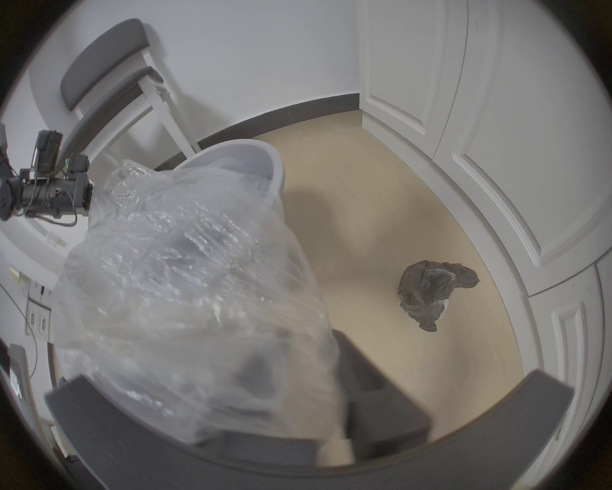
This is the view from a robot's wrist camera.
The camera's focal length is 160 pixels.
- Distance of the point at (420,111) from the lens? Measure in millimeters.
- About 294 mm.
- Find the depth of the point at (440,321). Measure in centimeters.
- About 25.9 cm.
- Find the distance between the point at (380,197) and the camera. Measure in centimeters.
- About 41.5 cm.
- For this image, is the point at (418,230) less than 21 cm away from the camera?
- No.
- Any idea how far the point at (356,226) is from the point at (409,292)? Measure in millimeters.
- About 217 mm.
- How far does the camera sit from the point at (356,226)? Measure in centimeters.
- About 38.5 cm.
